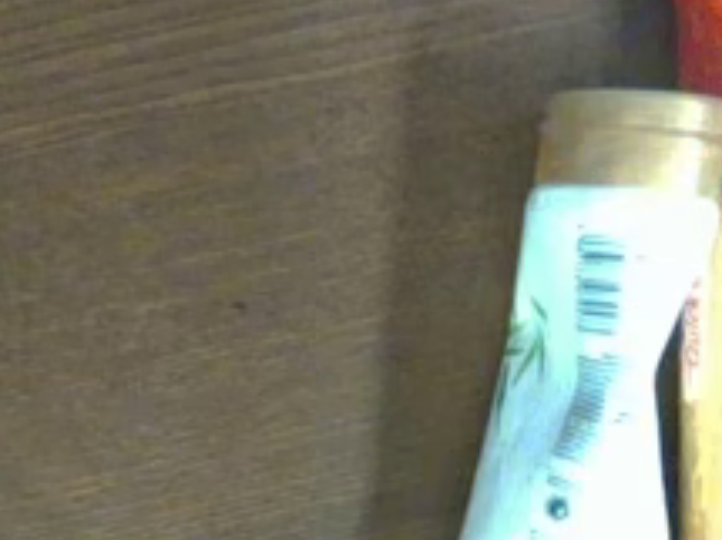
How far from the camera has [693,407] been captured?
0.33 m

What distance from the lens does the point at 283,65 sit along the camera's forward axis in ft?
1.13

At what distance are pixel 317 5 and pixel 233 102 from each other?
40mm

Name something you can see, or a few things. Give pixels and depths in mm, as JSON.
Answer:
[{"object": "white tube", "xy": [555, 511], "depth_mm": 317}]

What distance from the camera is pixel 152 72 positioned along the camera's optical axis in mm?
339

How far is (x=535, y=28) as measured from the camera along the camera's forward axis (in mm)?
352

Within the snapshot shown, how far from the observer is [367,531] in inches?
13.56

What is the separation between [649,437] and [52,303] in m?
0.18

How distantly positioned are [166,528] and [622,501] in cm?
13.2

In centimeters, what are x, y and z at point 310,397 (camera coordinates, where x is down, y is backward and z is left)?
(3.9, -34.3, 1.7)

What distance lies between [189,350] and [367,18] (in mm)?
117

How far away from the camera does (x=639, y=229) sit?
1.011 ft

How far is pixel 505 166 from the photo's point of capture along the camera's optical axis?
13.80 inches

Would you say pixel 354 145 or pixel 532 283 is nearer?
pixel 532 283

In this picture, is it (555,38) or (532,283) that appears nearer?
(532,283)

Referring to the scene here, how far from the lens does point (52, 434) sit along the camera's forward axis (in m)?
0.33

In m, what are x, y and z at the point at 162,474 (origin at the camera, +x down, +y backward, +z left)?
(0.064, -0.337, 0.062)
